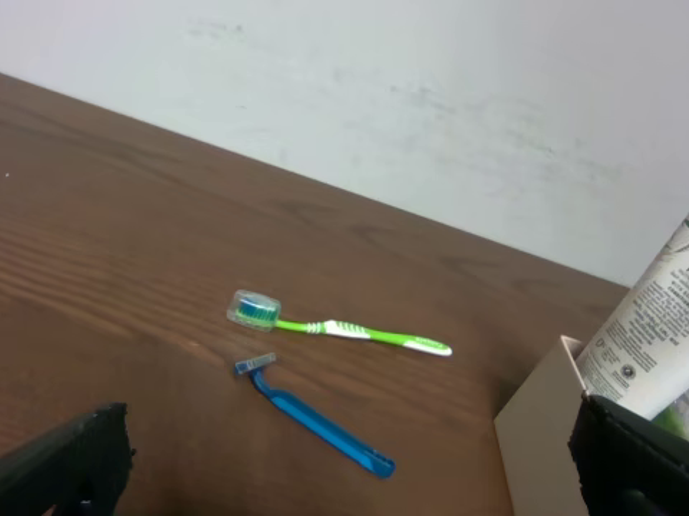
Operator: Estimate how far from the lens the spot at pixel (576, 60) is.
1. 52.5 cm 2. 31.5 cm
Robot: 1. 52.5 cm
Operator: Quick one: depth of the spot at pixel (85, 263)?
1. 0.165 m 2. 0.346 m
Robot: 2. 0.346 m
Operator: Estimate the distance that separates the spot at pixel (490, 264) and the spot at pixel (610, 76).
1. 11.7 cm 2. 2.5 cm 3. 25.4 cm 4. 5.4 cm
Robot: 3. 25.4 cm
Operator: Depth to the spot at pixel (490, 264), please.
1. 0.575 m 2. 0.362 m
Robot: 1. 0.575 m
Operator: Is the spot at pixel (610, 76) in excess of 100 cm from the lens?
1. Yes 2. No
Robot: 2. No
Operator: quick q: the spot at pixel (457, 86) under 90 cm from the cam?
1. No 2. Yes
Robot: 2. Yes
